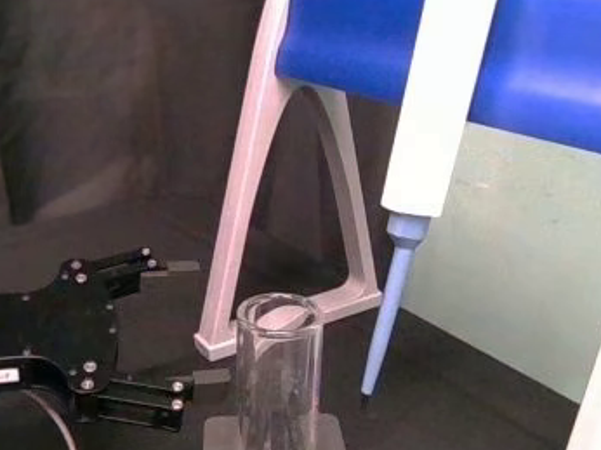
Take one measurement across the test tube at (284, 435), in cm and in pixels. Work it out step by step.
Real span ≈ 1.6 cm
Endpoints: (240, 435), (315, 435)
Span in pixels = 315 - 240 = 75 px
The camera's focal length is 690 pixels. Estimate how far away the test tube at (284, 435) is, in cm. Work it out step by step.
Depth = focal length * real span / span in pixels = 690 * 1.6 / 75 = 14.7 cm
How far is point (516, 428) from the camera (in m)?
0.429
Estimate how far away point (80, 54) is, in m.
0.740
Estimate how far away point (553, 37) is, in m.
0.285
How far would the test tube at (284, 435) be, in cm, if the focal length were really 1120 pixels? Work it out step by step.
Depth = focal length * real span / span in pixels = 1120 * 1.6 / 75 = 23.9 cm
